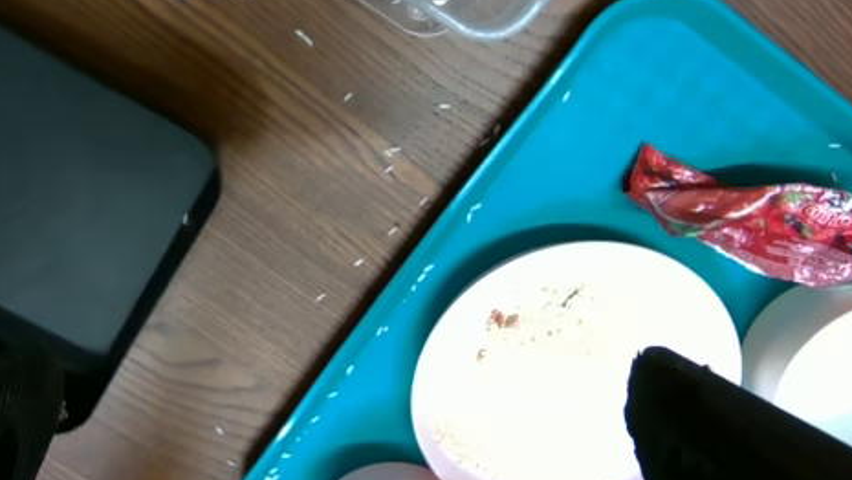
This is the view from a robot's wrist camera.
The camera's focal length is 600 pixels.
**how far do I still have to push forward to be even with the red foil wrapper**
7.1 inches

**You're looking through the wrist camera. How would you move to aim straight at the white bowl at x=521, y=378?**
4.0 inches right, then 7.7 inches down

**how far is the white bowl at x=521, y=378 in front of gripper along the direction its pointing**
7.2 inches

